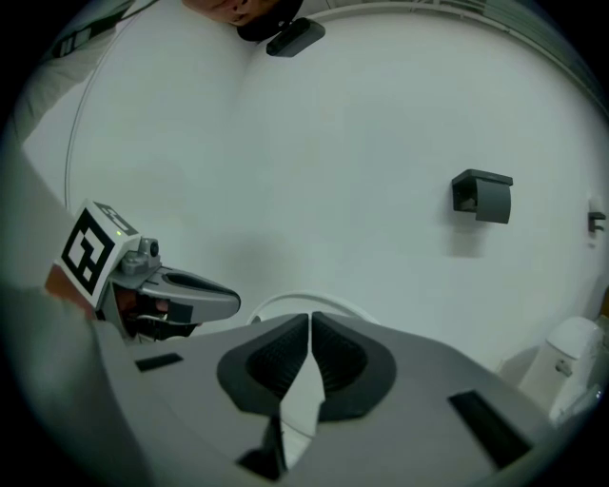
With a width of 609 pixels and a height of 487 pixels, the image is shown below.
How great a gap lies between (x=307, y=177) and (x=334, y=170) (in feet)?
0.331

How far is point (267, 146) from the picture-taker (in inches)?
22.12

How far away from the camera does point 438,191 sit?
338 millimetres

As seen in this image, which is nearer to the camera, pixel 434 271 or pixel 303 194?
pixel 434 271

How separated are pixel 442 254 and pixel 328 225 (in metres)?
0.383

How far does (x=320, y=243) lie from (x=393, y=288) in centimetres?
28.9

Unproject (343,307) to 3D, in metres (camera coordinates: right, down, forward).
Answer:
(0.050, 0.097, 0.196)

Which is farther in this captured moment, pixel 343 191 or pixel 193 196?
pixel 193 196

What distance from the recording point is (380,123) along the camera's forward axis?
1.250ft

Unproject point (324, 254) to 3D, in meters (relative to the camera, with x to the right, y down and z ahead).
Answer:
(0.056, 0.046, 0.499)

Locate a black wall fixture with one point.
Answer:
(482, 194)

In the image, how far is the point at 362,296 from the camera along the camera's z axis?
45.6 centimetres

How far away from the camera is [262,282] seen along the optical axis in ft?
2.058

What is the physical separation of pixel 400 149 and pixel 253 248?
690mm

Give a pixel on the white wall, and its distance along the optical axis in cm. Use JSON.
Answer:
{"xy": [333, 142], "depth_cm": 45.2}

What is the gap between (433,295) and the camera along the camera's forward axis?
359 millimetres

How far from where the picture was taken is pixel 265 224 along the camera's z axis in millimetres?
592

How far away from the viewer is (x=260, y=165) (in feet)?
1.917
